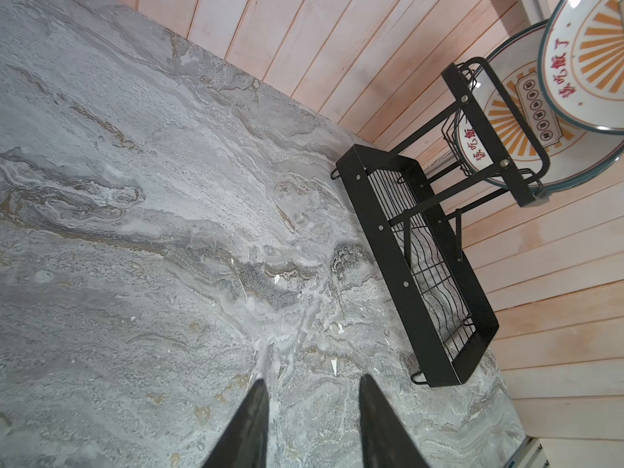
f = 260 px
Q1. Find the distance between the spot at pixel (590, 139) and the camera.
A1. 323 mm

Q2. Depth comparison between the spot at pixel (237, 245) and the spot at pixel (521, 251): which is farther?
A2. the spot at pixel (521, 251)

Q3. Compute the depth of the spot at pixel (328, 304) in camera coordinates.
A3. 380 mm

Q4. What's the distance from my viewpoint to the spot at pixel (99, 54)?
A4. 322 mm

